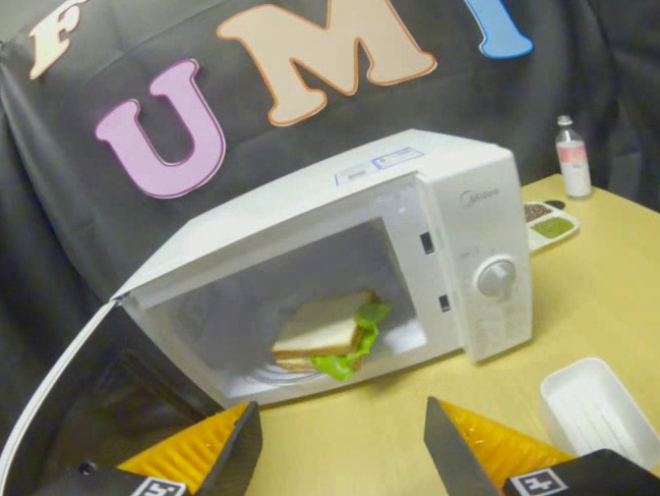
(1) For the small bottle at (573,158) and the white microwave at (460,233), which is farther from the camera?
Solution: The small bottle lies farther out.
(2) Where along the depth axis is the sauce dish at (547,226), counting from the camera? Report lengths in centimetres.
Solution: 47.1cm, roughly.
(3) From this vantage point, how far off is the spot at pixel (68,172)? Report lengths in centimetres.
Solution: Its depth is about 58.3cm.
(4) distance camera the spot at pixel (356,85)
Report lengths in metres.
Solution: Close to 0.548m.
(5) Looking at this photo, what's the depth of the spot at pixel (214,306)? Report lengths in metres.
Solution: It's 0.497m away.
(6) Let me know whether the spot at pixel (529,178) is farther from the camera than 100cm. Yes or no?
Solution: No.
